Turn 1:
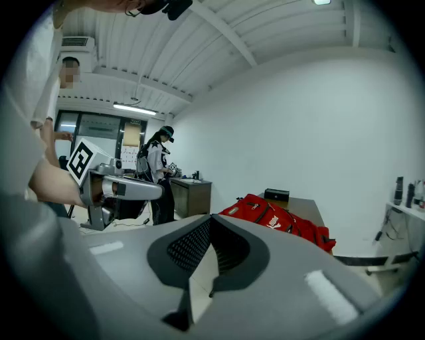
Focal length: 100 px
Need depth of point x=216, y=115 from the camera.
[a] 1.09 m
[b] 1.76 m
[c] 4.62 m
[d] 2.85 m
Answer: [b]
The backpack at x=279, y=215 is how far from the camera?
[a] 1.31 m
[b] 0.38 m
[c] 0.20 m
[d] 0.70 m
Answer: [b]
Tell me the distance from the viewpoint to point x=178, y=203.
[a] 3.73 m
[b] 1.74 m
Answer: [b]
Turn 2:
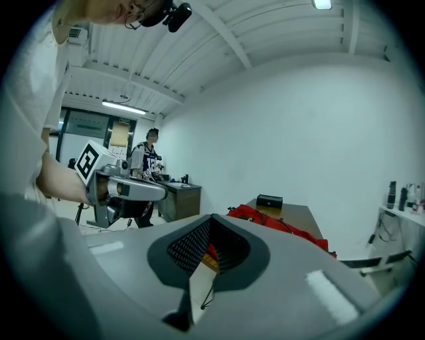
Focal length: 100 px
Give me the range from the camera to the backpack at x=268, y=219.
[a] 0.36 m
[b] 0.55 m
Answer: [a]
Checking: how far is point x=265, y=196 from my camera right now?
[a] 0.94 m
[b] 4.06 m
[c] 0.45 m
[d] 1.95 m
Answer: [a]
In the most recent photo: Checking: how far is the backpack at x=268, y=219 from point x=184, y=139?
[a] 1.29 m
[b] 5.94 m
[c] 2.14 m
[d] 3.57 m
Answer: [c]
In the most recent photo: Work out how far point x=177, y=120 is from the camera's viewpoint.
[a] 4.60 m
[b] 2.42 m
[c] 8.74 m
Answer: [b]
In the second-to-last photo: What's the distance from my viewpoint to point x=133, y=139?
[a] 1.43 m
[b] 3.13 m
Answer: [b]
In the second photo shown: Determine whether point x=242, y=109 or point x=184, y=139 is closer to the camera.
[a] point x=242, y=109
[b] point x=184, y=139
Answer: [a]
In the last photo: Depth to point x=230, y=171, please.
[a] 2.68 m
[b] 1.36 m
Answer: [b]
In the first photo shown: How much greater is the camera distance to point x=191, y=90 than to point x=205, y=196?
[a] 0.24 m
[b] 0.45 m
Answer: [b]
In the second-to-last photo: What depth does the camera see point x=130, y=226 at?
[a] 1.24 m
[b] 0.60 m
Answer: [a]
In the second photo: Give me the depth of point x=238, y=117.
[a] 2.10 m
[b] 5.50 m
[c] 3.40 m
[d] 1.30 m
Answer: [d]
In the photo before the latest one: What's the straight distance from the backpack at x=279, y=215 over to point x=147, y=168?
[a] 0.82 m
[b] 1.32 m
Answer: [b]
